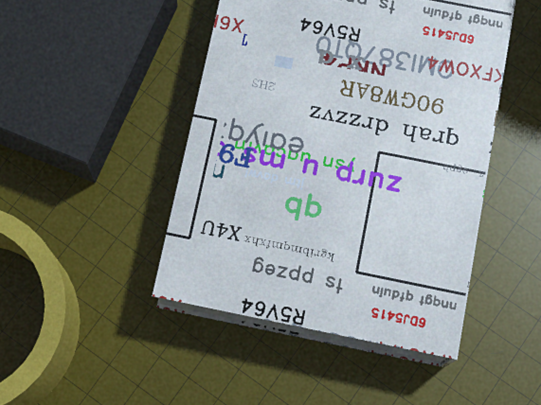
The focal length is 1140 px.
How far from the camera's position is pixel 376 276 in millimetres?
519

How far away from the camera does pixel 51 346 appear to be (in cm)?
49.1

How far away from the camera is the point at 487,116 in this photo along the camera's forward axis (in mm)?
539

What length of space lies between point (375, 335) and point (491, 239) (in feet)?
0.283

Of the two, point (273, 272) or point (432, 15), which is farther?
point (432, 15)

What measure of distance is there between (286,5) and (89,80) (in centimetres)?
10.1

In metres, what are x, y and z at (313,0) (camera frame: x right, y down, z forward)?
(0.020, -0.097, 0.551)

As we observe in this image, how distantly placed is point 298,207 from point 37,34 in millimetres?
150

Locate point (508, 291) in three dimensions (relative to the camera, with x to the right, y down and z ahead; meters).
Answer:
(0.114, 0.043, 0.552)

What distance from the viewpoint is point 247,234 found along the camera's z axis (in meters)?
0.521

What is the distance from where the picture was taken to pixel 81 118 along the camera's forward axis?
0.531 metres

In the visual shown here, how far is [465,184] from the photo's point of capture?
1.741ft

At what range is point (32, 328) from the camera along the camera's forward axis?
1.773ft

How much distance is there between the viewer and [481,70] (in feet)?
1.787

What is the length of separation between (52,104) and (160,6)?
7.1 centimetres
